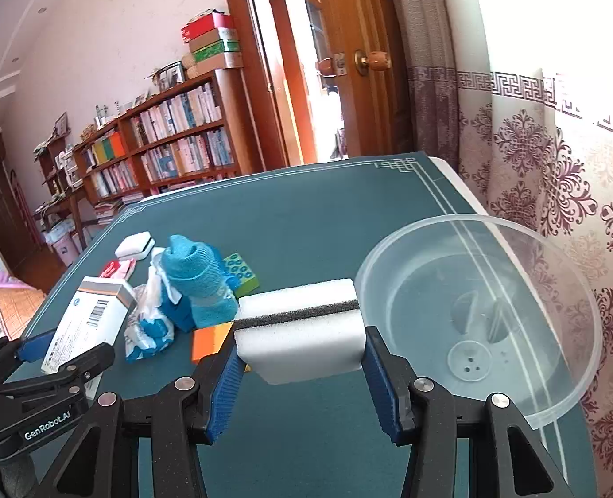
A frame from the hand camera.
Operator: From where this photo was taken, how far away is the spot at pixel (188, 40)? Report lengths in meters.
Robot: 0.987
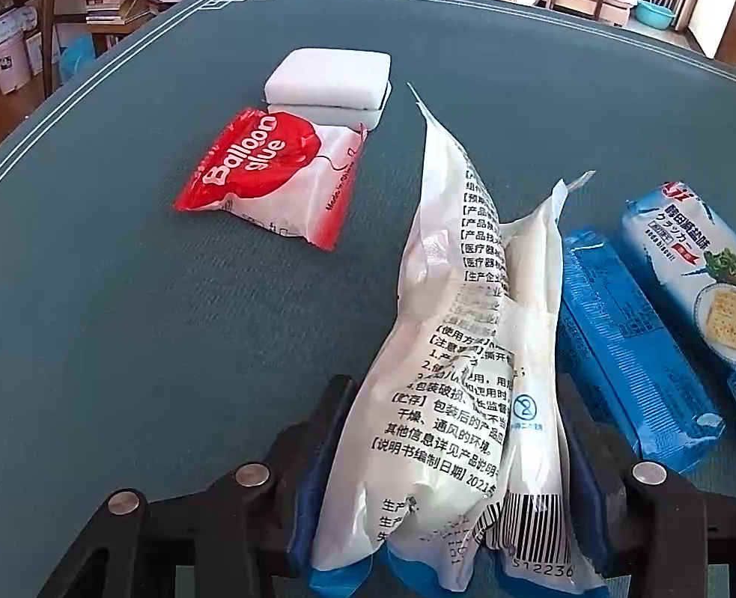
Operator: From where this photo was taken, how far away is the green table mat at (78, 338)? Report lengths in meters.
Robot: 0.159
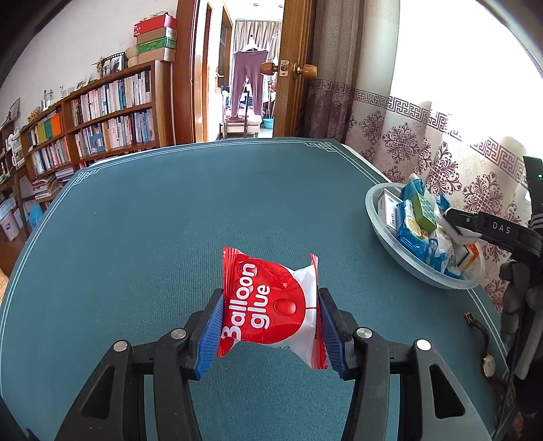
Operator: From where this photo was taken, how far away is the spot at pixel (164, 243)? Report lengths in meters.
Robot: 0.226
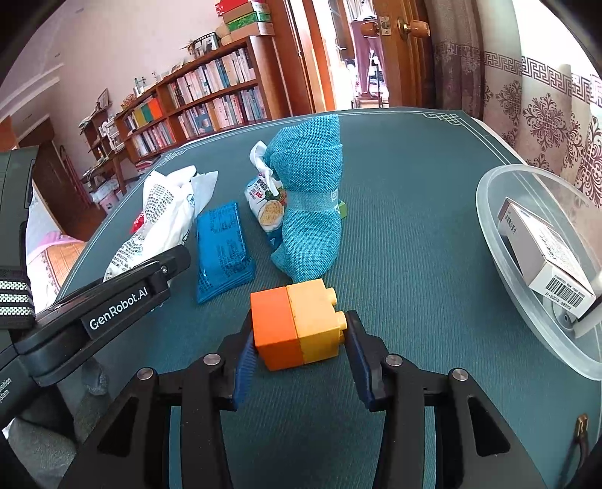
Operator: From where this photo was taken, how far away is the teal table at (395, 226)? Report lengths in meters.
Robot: 0.180
